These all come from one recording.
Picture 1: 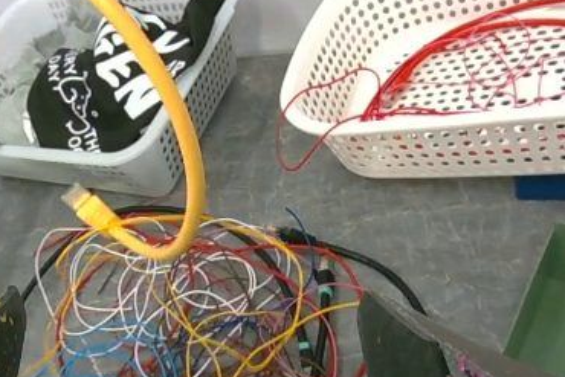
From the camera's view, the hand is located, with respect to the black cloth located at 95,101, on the right.
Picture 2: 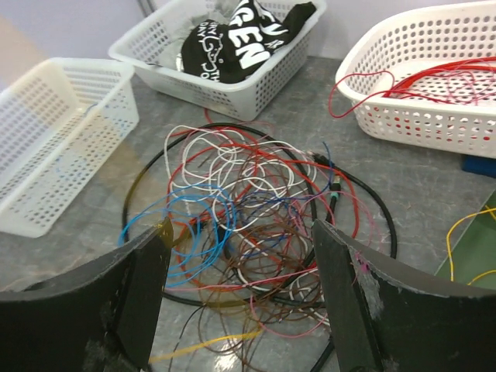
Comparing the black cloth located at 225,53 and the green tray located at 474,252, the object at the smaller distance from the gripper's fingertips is the green tray.
